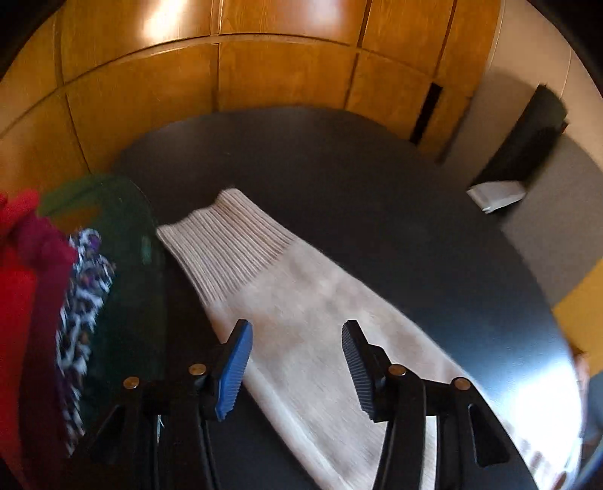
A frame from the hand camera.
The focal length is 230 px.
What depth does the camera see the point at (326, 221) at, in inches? Roughly 10.0 inches
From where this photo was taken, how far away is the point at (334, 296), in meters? Roughly 0.196 meters
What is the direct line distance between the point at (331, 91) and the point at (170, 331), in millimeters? Roughly 742 millimeters
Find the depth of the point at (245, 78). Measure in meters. Roughly 0.461 meters
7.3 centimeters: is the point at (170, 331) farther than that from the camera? Yes
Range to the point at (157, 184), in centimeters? Roughly 26.7 centimeters
